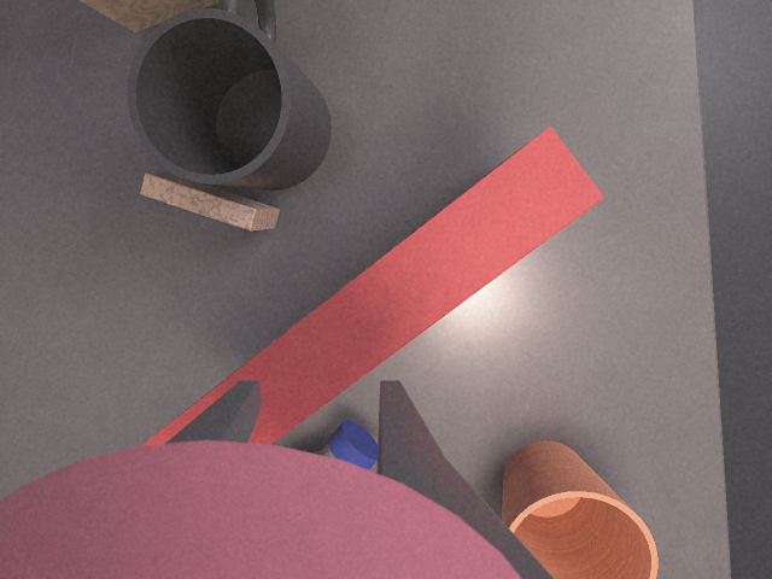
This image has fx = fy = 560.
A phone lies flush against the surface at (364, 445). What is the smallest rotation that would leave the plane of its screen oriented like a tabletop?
90°.

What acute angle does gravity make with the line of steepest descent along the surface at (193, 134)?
0°.

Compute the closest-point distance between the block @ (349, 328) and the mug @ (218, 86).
66 millimeters.

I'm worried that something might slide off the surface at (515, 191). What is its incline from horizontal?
0°.

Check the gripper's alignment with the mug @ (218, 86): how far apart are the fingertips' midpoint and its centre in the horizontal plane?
122 millimeters.

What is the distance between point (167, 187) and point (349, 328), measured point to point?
178 millimeters.

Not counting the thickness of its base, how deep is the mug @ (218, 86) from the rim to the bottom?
91 millimeters.

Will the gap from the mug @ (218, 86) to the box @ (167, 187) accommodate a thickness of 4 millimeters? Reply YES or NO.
YES.

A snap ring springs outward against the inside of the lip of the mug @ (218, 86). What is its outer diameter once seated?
67 millimeters.

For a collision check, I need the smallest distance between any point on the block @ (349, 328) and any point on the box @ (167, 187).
55 millimeters.

